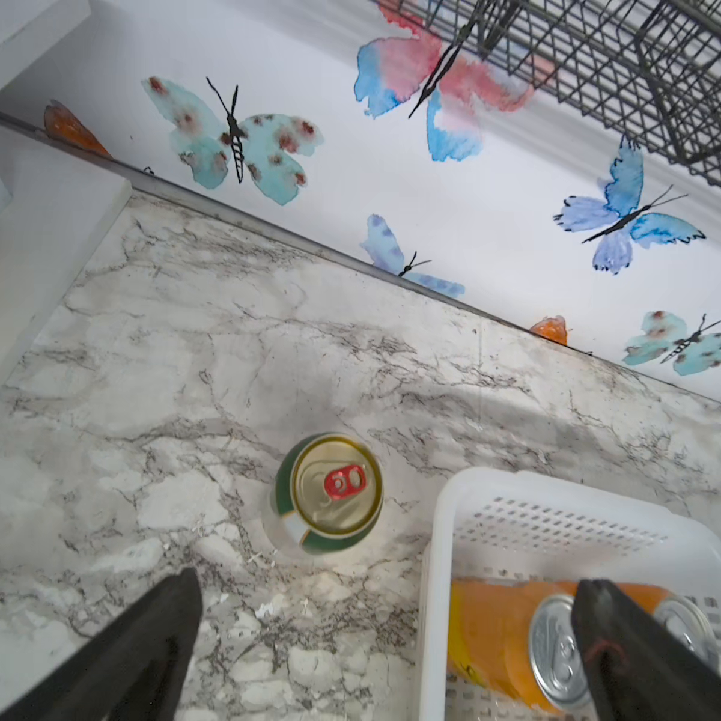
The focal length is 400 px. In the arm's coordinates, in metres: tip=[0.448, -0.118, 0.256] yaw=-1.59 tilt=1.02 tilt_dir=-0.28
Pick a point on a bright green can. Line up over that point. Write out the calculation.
Bright green can: at (325, 494)
Where the gripper would land: (259, 601)
Offset right in the image ≈ 0.015 m
Offset up in the image ≈ 0.048 m
Image right, in the arm's axes = (cos(yaw), sin(yaw)) = (cos(-1.59), sin(-1.59)) = (-0.019, -1.000)
Image up, in the arm's axes = (-sin(yaw), cos(yaw)) = (1.000, -0.019)
Move = offset right × image right + offset up × image up = 0.015 × (-0.019, -1.000) + 0.048 × (1.000, -0.019) = (0.048, -0.016) m
New position = tip + move = (0.448, -0.118) + (0.048, -0.016) = (0.496, -0.134) m
Length of the move = √(0.048² + (-0.016)²) = 0.051 m
Lined up before moving (within 0.02 m)? 0.051 ≥ 0.02, so no
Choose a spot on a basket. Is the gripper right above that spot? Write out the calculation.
Basket: at (521, 524)
Where the gripper would land: (259, 601)
Offset right in the image ≈ 0.180 m
Offset up in the image ≈ 0.047 m
Image right, in the arm's axes = (cos(yaw), sin(yaw)) = (cos(-1.59), sin(-1.59)) = (-0.019, -1.000)
Image up, in the arm's axes = (-sin(yaw), cos(yaw)) = (1.000, -0.019)
Move = offset right × image right + offset up × image up = 0.180 × (-0.019, -1.000) + 0.047 × (1.000, -0.019) = (0.044, -0.181) m
New position = tip + move = (0.448, -0.118) + (0.044, -0.181) = (0.492, -0.299) m
Length of the move = √(0.044² + (-0.181)²) = 0.186 m
Lined up (within 0.02 m)? 0.186 ≥ 0.02, so no
